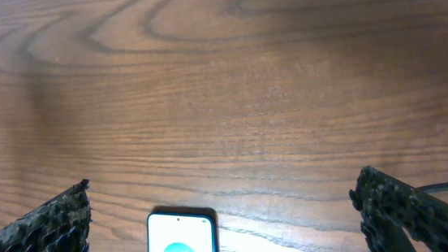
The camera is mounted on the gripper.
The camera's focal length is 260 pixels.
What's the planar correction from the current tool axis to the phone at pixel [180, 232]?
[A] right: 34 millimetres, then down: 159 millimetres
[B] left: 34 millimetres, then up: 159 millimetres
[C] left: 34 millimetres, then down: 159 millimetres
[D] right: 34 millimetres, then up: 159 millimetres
C

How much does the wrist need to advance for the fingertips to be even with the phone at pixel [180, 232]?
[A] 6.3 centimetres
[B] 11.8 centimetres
B

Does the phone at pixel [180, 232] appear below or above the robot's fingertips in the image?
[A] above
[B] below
B

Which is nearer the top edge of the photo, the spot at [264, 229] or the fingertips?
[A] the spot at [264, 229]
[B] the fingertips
B

